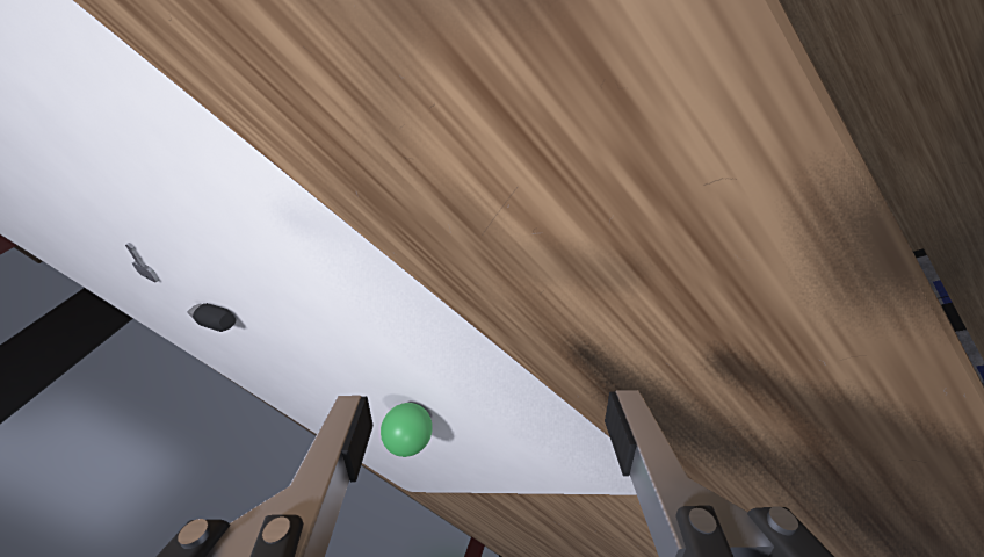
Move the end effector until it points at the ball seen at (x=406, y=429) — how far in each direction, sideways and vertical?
6.4 cm to the left and 17.3 cm down should do it.
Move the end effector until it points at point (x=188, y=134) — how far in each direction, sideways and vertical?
15.4 cm to the left and 5.1 cm up should do it.
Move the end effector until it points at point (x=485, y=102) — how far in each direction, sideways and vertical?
0.0 cm to the left and 7.1 cm up should do it.
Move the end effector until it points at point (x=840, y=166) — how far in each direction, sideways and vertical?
9.9 cm to the right and 5.8 cm up should do it.
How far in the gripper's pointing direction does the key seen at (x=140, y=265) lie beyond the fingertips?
Around 24.1 cm to go.
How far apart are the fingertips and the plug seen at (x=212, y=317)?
It measures 33.4 cm.
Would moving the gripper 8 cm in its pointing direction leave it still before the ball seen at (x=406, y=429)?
yep
